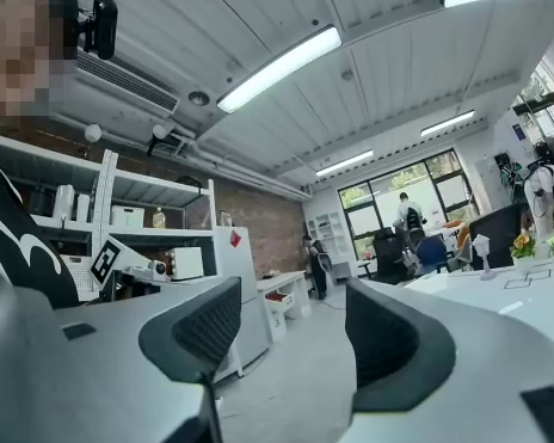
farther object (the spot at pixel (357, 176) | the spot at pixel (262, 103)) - the spot at pixel (357, 176)
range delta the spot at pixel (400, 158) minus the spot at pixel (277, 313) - 1.51 metres
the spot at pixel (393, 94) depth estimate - 1.95 metres
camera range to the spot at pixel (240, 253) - 2.02 metres
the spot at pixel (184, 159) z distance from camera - 2.06 metres
